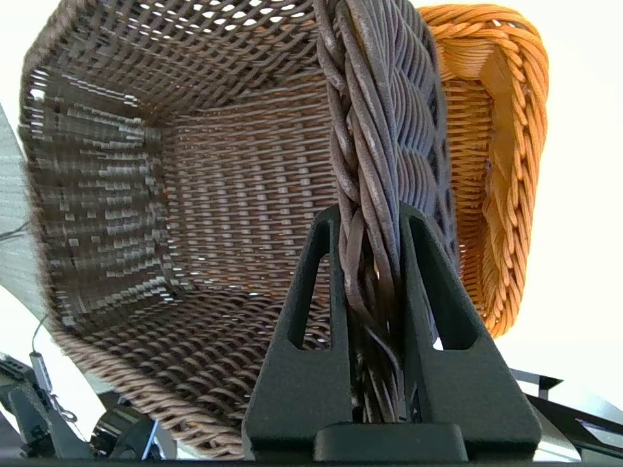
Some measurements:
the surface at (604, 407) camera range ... 351 millimeters
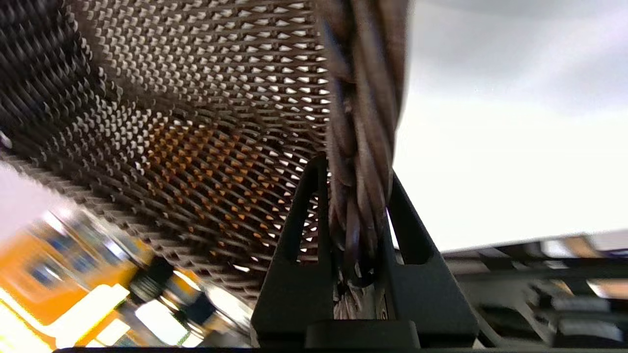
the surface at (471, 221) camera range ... 335 millimeters
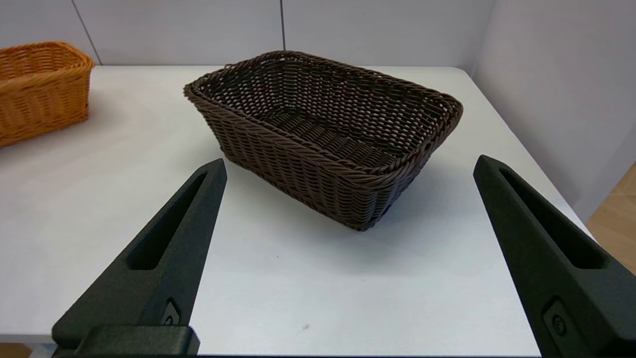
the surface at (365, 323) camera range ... 267 millimeters
